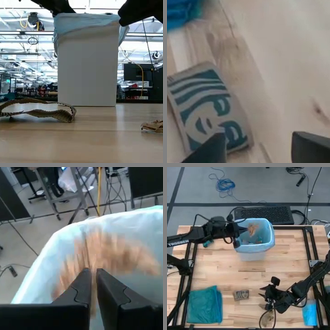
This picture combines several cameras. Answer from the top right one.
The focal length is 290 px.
The vector from the spot at pixel (226,93) to the flattened cardboard sleeve @ (205,117) has a length of 1.2 inches.
The spot at pixel (268,26) and the spot at pixel (192,76) sit about 5.4 inches from each other.
Between the spot at pixel (269,11) and the spot at pixel (207,48), the distance is 4.2 inches.
Along the optical axis, the spot at pixel (269,11) lies beyond the spot at pixel (226,93) by 4.8 inches.
The camera is separated from the flattened cardboard sleeve @ (205,117) by 10.1 inches.
